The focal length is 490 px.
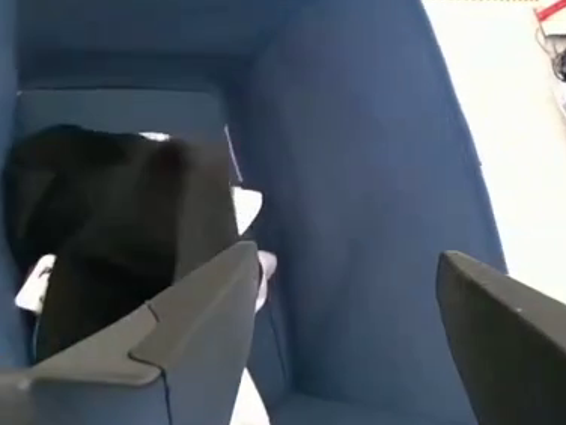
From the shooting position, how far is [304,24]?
0.421m

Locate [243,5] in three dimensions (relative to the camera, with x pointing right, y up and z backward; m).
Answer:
(-0.033, 0.170, -0.397)

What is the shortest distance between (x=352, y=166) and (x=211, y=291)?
1.110 ft

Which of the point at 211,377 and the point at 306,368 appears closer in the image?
the point at 211,377

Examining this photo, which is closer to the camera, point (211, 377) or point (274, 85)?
point (211, 377)

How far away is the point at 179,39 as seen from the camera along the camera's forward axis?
42.8cm

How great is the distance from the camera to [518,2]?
233.0 centimetres

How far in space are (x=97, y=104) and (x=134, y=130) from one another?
41 millimetres

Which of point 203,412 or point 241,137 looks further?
point 241,137

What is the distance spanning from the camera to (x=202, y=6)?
0.389 meters

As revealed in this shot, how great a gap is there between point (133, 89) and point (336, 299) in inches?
11.27

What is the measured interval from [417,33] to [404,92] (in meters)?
0.043

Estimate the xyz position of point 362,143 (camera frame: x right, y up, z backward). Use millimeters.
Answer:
(65, 56, -399)

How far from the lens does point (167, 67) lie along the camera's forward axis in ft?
1.527

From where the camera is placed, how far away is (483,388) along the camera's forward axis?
8.6 cm

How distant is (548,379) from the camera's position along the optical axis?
2.66 inches

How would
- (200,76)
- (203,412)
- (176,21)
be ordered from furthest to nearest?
(200,76) → (176,21) → (203,412)

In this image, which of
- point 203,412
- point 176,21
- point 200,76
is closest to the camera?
point 203,412

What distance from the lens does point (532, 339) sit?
7.1cm

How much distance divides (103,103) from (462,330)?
0.452 metres

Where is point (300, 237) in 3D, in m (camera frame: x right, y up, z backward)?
(0.017, -0.023, -0.472)

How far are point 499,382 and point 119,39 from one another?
0.406m

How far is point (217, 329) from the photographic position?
0.078 m
